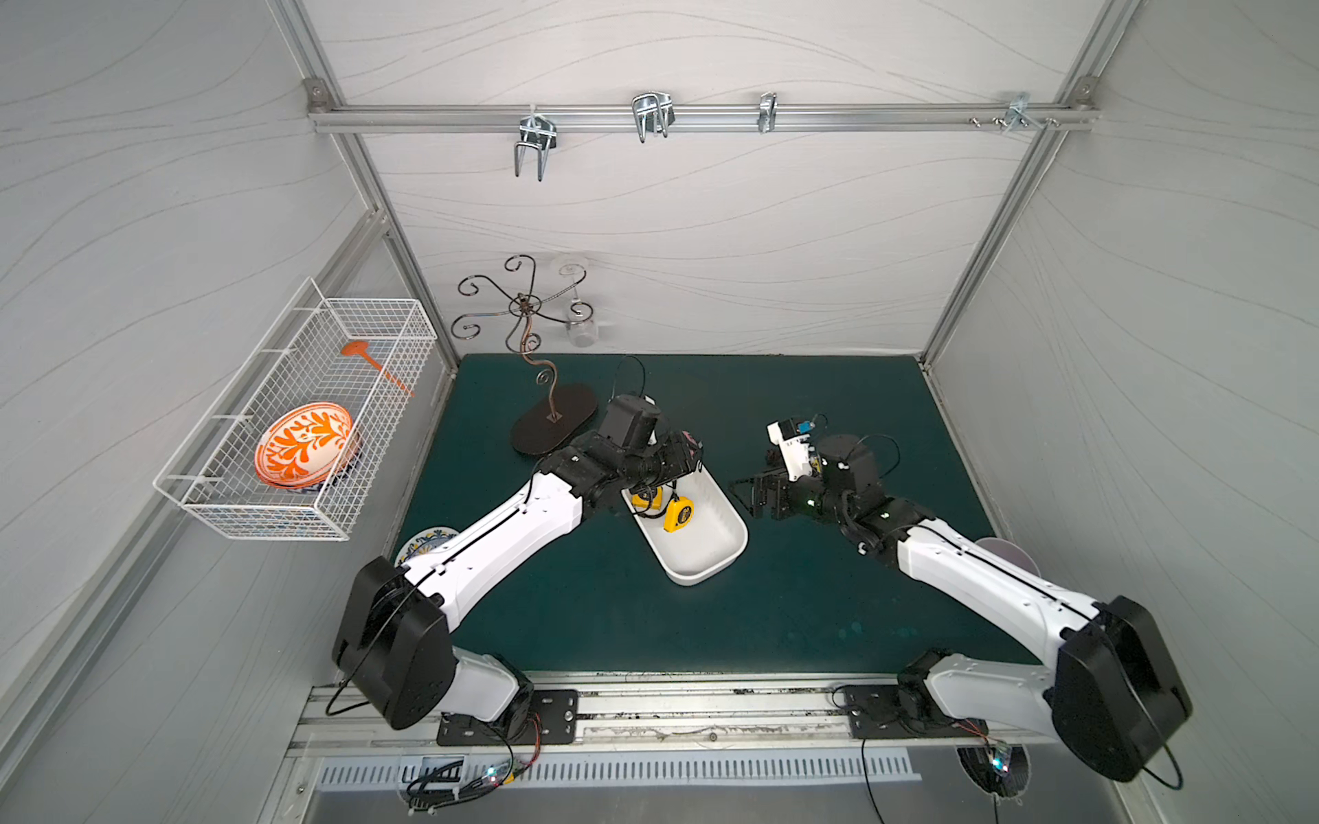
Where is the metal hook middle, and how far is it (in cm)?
(654, 111), 78.2 cm
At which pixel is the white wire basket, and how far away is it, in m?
(300, 437), 0.647 m
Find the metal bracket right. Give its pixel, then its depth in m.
(1017, 115), 0.785 m
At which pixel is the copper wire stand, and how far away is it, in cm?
(572, 406), 108.8 cm
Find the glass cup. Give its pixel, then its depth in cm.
(582, 329), 102.7 cm
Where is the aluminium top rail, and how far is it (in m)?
(325, 116), 0.780 m
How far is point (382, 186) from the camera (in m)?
0.915
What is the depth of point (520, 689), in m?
0.643
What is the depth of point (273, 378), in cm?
66.4
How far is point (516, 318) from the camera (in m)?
0.858
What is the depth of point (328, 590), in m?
0.811
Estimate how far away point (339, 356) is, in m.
0.792
